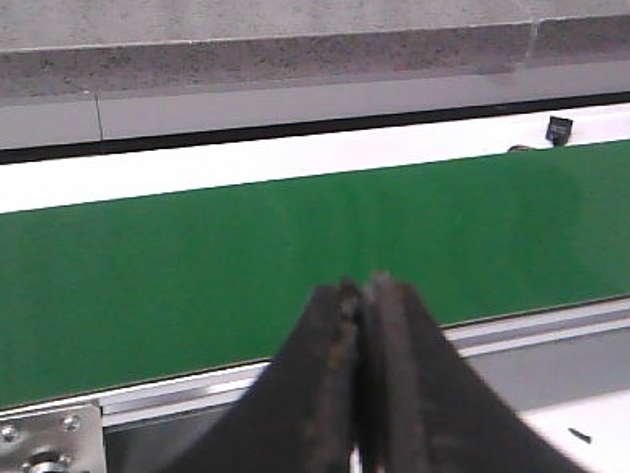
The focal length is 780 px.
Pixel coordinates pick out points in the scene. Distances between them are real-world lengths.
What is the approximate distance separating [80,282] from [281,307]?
10.4cm

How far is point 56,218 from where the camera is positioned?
459 mm

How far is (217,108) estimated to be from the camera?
0.66 meters

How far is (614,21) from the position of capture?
2.257 ft

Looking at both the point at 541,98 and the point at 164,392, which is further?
the point at 541,98

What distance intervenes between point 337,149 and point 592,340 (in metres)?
0.30

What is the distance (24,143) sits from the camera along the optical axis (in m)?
0.64

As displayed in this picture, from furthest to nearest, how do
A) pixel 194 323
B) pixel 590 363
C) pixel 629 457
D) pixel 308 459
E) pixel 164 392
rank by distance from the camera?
pixel 590 363, pixel 629 457, pixel 194 323, pixel 164 392, pixel 308 459

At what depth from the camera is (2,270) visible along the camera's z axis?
0.42 m

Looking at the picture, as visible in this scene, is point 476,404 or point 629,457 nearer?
point 476,404

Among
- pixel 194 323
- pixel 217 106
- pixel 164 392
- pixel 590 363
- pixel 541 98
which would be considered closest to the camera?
pixel 164 392

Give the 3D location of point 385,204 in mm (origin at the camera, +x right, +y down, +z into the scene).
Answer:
(43, -19, 474)

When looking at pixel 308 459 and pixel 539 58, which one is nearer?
pixel 308 459

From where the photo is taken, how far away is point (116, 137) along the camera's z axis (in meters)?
0.65

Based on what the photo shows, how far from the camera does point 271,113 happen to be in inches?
26.50

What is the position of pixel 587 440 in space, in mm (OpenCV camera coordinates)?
(145, 108, 426)

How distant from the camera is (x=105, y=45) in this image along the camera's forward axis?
593mm

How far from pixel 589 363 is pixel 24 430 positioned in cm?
30.7

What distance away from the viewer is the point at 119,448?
398 millimetres

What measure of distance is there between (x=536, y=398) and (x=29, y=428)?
0.26 meters

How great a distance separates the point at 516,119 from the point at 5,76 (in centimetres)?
43.5

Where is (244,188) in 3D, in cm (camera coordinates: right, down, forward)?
(-4.3, -3.0, 48.7)

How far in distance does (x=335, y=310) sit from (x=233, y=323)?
28.7cm
